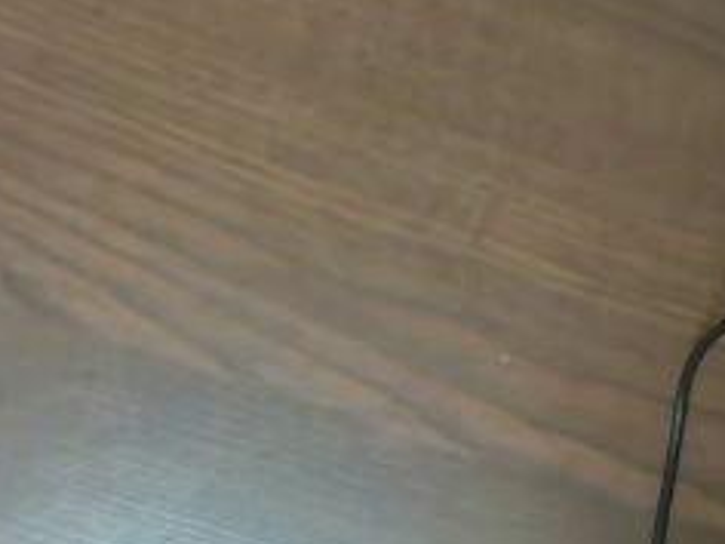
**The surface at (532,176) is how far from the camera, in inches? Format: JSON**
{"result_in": 17}

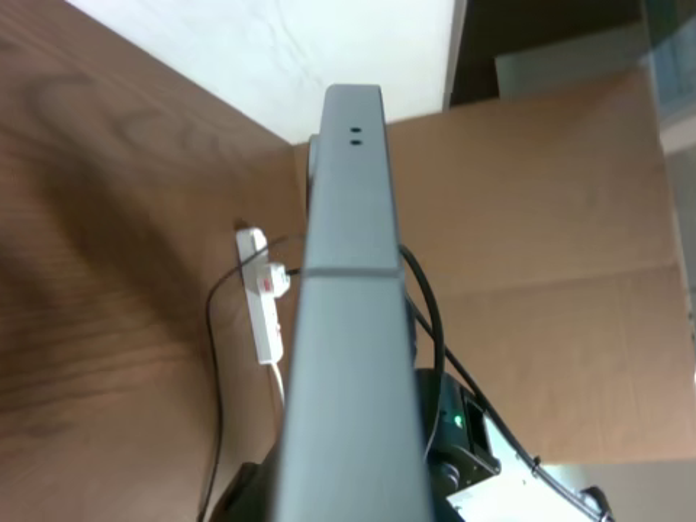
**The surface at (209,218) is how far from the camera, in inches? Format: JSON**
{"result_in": 25}

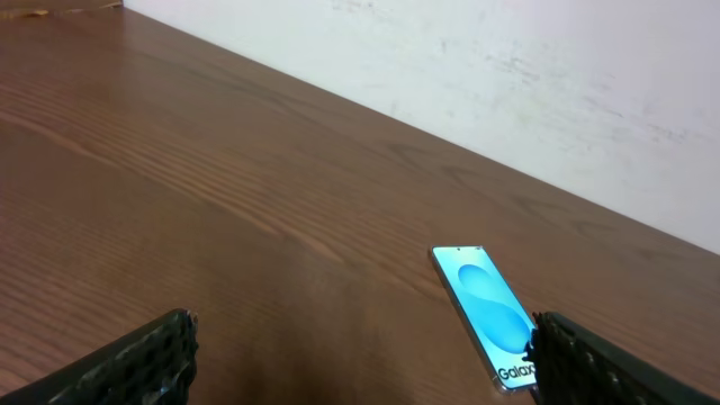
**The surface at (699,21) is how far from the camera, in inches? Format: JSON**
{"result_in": 18}

